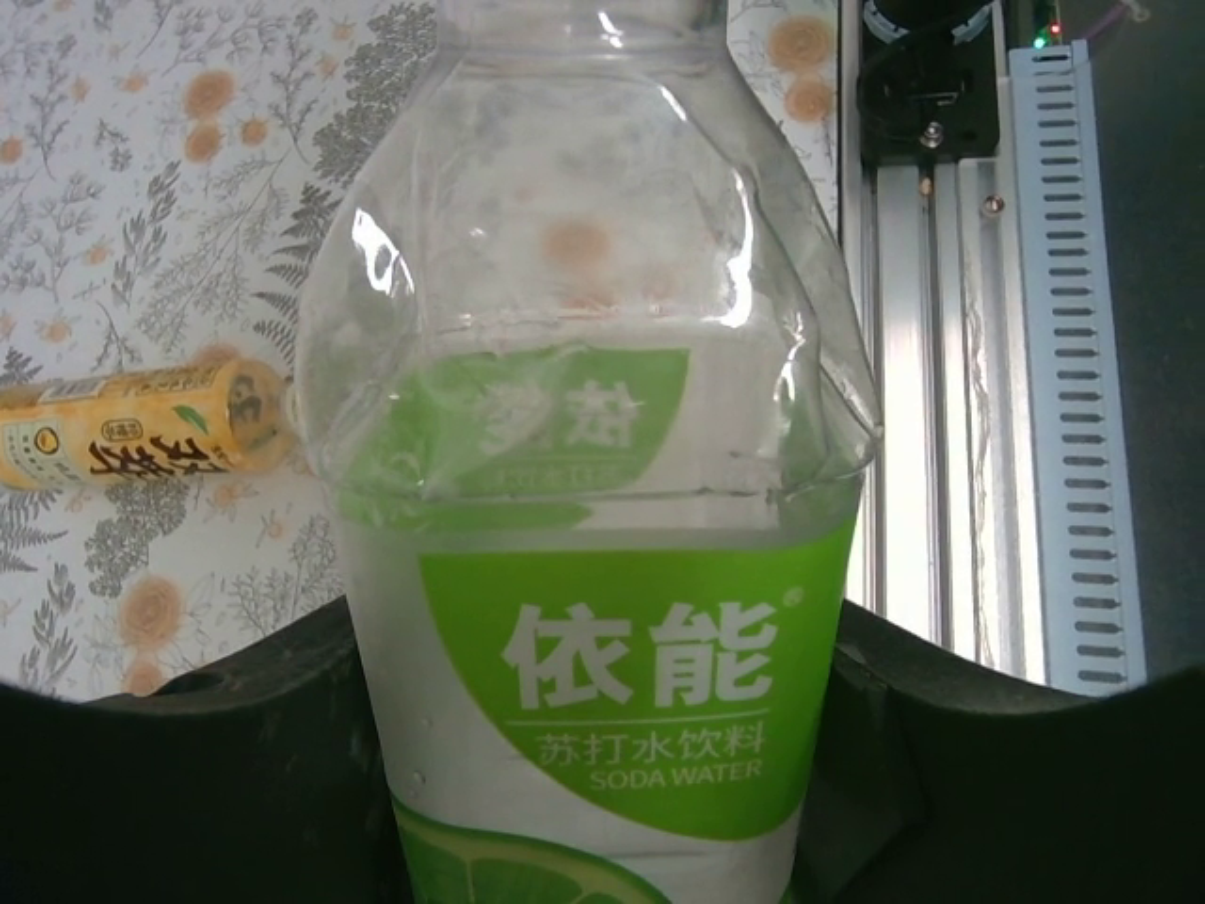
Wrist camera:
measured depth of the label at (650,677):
6.9 cm
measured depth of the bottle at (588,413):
6.9 cm
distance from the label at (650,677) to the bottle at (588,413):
2.5 cm
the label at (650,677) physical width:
3.6 cm
